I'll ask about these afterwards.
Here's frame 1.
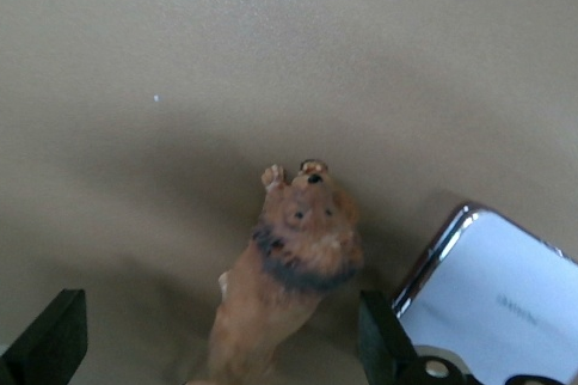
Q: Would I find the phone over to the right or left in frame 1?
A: right
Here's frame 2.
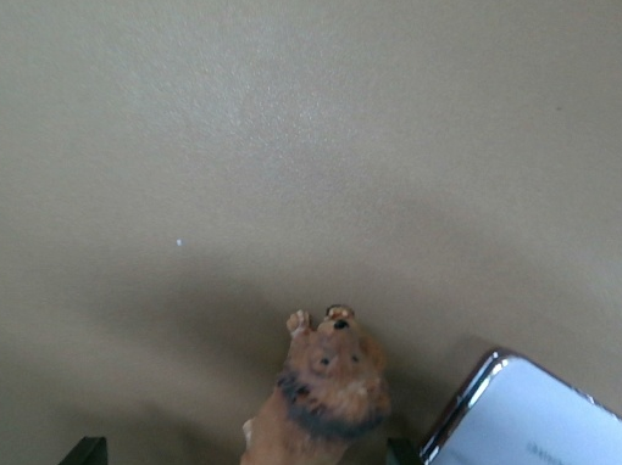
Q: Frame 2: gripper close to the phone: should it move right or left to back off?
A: left
